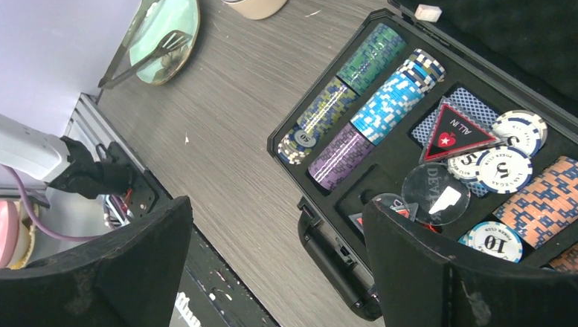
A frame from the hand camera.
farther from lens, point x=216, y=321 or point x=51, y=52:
point x=51, y=52
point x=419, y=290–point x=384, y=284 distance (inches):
1.2
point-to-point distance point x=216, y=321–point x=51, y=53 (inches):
26.5
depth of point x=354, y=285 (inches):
14.3
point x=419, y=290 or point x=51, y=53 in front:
point x=419, y=290
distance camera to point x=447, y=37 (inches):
12.0
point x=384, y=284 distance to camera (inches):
4.7
